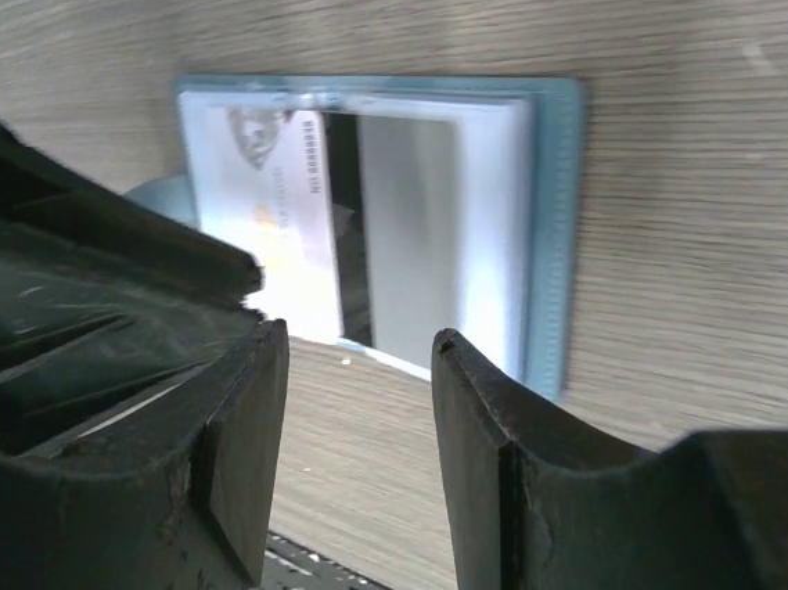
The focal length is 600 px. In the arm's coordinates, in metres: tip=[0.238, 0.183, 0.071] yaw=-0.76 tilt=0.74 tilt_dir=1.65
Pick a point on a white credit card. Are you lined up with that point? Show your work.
White credit card: at (265, 198)
Spot straight below the gripper: (447, 271)
Error right in the picture ≈ -0.076 m
Error up in the picture ≈ 0.010 m
Picture right, in the arm's axes = (cos(yaw), sin(yaw)) = (cos(-0.76), sin(-0.76)) = (0.725, -0.689)
Picture up, in the arm's axes = (-sin(yaw), cos(yaw)) = (0.689, 0.725)
Move = error right × picture right + error up × picture up = -0.076 × (0.725, -0.689) + 0.010 × (0.689, 0.725) = (-0.048, 0.060) m
Goal = tip + move = (0.238, 0.183) + (-0.048, 0.060) = (0.190, 0.243) m
Distance to move = √((-0.048)² + 0.060²) = 0.077 m
Lined up (within 0.02 m)? 0.077 ≥ 0.02, so no
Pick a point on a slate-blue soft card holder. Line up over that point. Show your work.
Slate-blue soft card holder: at (313, 92)
Spot straight below the gripper: (447, 271)
Error right in the picture ≈ -0.053 m
Error up in the picture ≈ 0.050 m
Picture right, in the arm's axes = (cos(yaw), sin(yaw)) = (cos(-0.76), sin(-0.76)) = (0.725, -0.689)
Picture up, in the arm's axes = (-sin(yaw), cos(yaw)) = (0.689, 0.725)
Move = error right × picture right + error up × picture up = -0.053 × (0.725, -0.689) + 0.050 × (0.689, 0.725) = (-0.004, 0.073) m
Goal = tip + move = (0.238, 0.183) + (-0.004, 0.073) = (0.234, 0.256) m
Distance to move = √((-0.004)² + 0.073²) = 0.073 m
Already lined up (within 0.02 m)? 0.073 ≥ 0.02, so no
